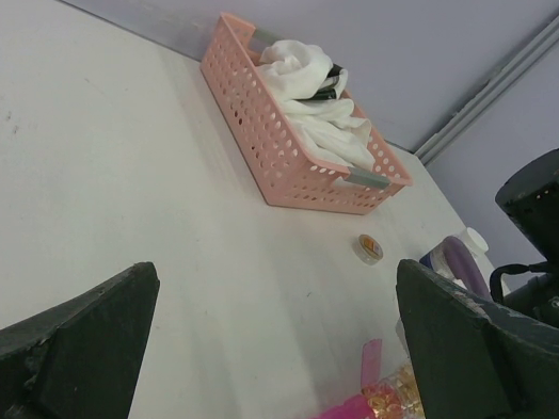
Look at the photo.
Between pixel [306, 359] and pixel [414, 228], what's closest to the camera? Return JSON.
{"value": "pixel [306, 359]"}
What distance separates pixel [172, 400] from pixel [284, 261]? Answer in mm. Return JSON.
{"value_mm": 190}
Can you tell me which is farther away, pixel [172, 400] or pixel [368, 371]? Return JSON.
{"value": "pixel [368, 371]"}
Report the point-to-point distance between pixel [368, 371] and pixel [306, 359]. Answer in mm. Return JSON.
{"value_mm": 53}
Of pixel [395, 2] and pixel [284, 261], which has the smaller depth? Return JSON.
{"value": "pixel [284, 261]"}
Please report the distance between the lens and pixel [492, 145]. Answer in mm. Return JSON.
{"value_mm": 876}
